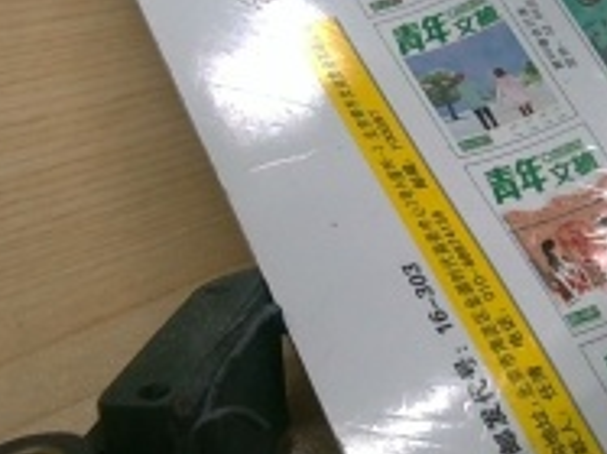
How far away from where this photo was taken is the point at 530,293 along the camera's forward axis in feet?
0.304

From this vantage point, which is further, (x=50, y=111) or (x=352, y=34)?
(x=50, y=111)

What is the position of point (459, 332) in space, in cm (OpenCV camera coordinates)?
(2.0, 1.4, 8.8)

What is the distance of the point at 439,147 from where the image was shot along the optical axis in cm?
10.7

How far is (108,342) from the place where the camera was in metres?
0.117

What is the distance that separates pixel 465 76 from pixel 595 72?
0.077ft

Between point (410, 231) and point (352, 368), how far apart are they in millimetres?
22

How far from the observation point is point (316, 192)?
98 mm

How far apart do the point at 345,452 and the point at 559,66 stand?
0.079 m

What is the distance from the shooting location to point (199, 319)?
0.270 ft

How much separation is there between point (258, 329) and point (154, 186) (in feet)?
0.196

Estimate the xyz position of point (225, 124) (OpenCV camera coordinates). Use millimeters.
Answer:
(-10, -14, 102)

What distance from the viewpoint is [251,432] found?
0.082m

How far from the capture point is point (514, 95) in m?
0.116

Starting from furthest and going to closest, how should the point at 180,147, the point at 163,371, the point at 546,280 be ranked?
the point at 180,147, the point at 546,280, the point at 163,371

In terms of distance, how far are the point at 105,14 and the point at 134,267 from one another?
6.4 cm

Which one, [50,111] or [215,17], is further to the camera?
[50,111]

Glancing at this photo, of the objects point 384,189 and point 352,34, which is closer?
point 384,189

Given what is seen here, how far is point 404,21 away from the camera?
0.125 meters

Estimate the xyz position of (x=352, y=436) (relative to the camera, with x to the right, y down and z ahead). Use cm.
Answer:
(0.6, 2.4, 7.9)

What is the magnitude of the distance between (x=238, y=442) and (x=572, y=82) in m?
0.082

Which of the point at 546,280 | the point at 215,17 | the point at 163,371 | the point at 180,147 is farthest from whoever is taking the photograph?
the point at 180,147

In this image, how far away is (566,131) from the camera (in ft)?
0.363
